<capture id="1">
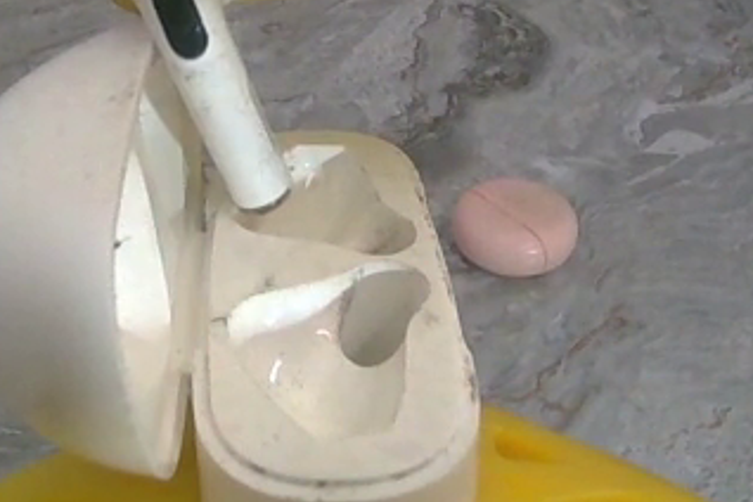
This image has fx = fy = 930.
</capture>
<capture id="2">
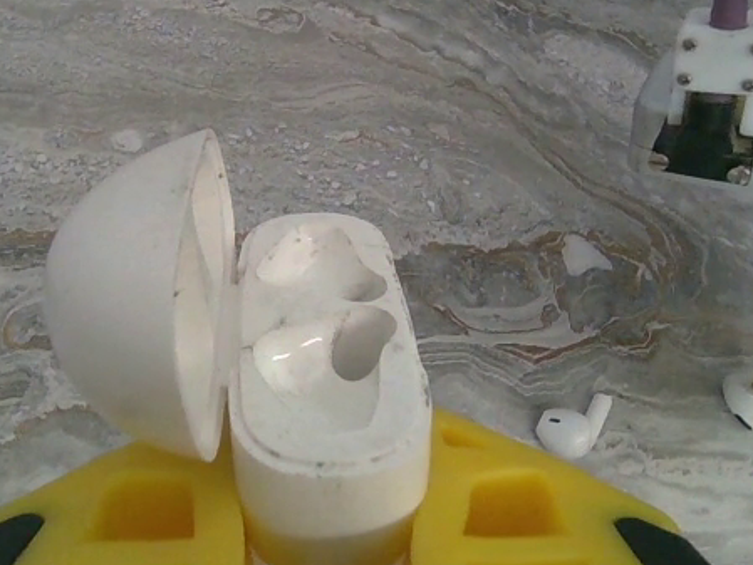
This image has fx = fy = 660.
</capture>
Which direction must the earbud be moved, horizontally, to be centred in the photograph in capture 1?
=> right
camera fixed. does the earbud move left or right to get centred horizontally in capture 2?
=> left
